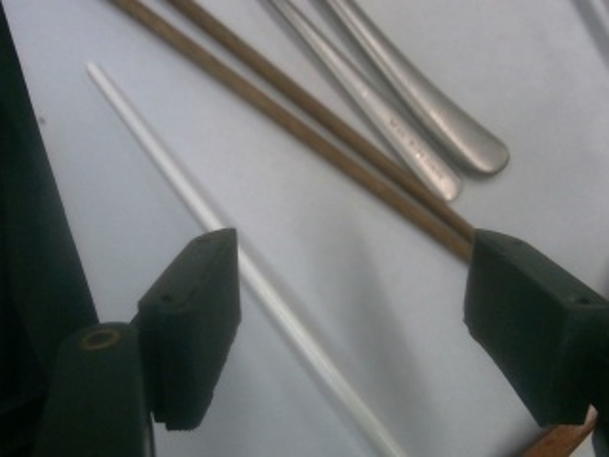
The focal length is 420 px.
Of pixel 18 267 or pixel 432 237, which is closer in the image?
pixel 432 237

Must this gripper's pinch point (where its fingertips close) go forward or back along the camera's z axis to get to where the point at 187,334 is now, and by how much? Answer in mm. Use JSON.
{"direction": "back", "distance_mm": 44}

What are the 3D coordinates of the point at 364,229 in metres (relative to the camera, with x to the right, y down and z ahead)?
(0.023, 0.000, 0.158)

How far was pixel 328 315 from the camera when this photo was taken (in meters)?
0.154

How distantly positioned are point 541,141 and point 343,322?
0.106m

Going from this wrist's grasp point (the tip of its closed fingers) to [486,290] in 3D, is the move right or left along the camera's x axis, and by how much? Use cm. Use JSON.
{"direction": "right", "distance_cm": 2.8}

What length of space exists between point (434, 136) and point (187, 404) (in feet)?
0.435

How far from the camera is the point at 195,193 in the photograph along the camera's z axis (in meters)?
0.160

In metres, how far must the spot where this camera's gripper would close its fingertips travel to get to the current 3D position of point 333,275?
0.045

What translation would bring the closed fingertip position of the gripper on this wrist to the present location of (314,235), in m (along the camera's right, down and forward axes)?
(-0.008, -0.004, 0.046)

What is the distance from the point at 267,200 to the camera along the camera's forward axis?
0.524 ft

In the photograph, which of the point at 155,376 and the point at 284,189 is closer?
the point at 155,376

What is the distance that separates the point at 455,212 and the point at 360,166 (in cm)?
4.1

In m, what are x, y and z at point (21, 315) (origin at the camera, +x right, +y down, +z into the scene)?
(-0.129, 0.040, 0.192)

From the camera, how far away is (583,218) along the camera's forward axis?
0.157 metres

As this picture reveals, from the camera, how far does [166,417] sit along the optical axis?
7.0 centimetres

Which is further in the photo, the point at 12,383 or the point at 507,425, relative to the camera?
the point at 12,383

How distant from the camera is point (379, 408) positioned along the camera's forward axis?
149 millimetres

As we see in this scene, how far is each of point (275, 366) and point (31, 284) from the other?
4.91 inches

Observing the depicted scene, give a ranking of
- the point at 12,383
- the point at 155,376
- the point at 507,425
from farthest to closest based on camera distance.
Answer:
the point at 12,383 > the point at 507,425 > the point at 155,376

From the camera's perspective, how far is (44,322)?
0.189m

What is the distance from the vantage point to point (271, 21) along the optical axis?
168 mm

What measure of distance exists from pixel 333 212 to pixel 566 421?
10.3cm

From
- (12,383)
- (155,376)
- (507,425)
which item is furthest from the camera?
(12,383)

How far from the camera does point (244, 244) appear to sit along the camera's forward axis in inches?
6.21

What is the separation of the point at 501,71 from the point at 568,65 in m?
0.028

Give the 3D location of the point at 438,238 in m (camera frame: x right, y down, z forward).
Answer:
(0.051, 0.004, 0.156)
